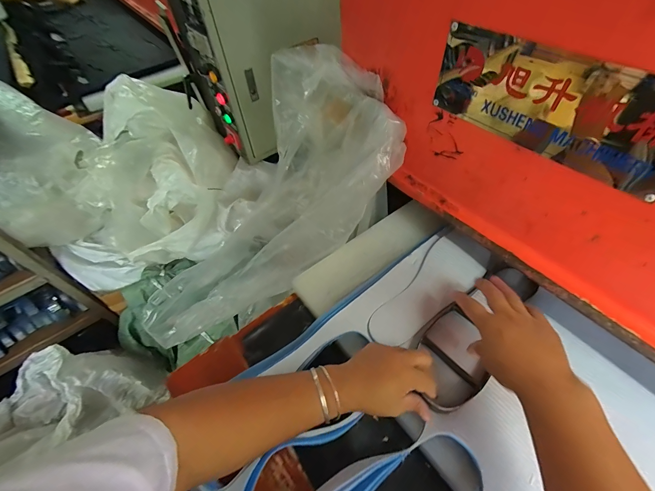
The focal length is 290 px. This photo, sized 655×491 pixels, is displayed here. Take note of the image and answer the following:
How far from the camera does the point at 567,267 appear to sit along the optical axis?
39.1cm

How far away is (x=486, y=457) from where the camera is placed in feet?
1.15

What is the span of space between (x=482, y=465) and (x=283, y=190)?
569 mm

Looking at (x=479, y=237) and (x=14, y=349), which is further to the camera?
(x=14, y=349)

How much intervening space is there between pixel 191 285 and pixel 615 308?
71.2 cm

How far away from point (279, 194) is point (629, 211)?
1.835ft

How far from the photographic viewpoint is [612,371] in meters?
0.42

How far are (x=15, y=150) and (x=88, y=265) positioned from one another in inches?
15.04

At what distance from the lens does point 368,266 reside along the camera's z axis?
1.779 ft

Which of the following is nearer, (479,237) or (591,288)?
(591,288)

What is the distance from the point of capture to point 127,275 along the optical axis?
3.304ft

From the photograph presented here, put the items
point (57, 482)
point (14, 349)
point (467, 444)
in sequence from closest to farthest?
1. point (57, 482)
2. point (467, 444)
3. point (14, 349)

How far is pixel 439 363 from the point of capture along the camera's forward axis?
414 mm

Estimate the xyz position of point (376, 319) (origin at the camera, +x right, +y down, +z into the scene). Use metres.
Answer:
(0.077, 0.117, 0.463)

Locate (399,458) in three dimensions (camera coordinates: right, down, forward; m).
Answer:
(0.088, 0.262, 0.362)

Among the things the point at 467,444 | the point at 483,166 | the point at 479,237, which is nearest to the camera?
the point at 467,444

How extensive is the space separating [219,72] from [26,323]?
1.13 m

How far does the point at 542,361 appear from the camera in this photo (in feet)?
0.98

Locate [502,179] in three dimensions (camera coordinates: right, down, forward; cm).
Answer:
(24.2, -9.1, 40.6)

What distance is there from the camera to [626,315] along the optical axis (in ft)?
1.18

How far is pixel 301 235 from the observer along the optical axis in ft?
1.76

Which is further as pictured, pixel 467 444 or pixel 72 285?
pixel 72 285

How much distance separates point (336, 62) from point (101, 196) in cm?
78.8
